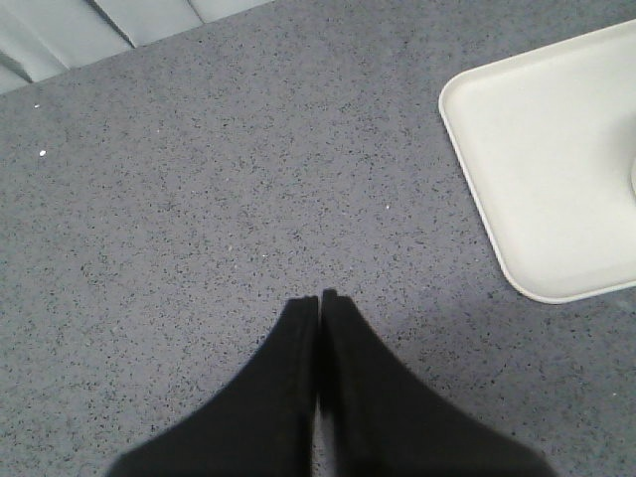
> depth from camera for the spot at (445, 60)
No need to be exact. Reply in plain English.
Close to 468 millimeters.
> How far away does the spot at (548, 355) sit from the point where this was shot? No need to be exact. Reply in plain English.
About 334 millimeters.
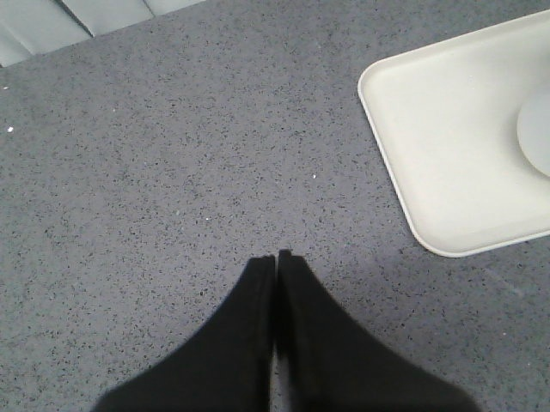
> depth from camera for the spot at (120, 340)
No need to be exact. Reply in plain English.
Close to 384 millimeters.
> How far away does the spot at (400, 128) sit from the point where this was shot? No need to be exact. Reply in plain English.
About 417 millimeters.
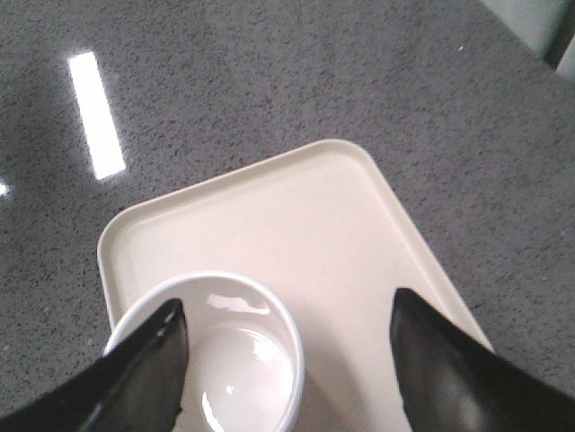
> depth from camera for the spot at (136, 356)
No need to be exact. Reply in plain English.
Close to 82 millimeters.
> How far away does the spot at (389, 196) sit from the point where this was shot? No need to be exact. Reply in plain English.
About 332 millimeters.
